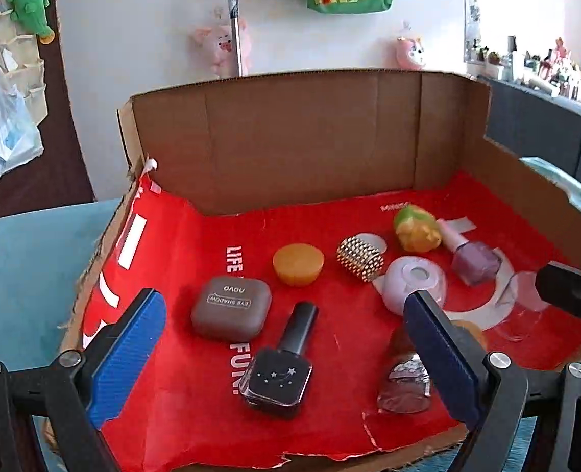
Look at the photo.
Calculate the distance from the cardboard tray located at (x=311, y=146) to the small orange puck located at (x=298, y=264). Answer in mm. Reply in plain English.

roughly 125 millimetres

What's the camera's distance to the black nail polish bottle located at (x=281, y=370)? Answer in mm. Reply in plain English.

Maybe 158 millimetres.

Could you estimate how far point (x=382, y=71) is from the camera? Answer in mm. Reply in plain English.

I'd estimate 256 millimetres.

